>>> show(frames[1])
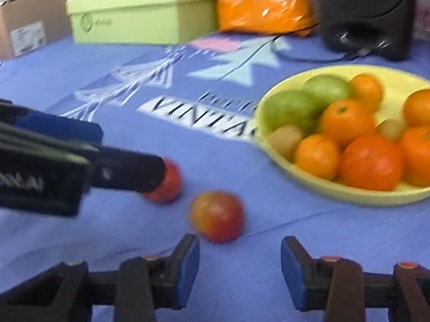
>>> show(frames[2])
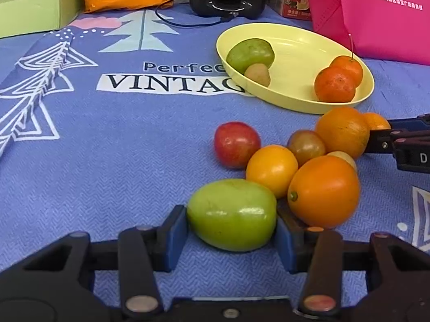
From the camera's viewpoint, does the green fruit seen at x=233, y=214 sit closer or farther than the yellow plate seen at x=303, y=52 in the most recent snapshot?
Closer.

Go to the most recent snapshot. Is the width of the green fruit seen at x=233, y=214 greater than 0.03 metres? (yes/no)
Yes.

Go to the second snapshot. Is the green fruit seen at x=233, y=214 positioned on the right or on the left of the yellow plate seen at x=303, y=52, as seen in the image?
Left.

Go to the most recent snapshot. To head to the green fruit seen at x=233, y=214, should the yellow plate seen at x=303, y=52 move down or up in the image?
Down.

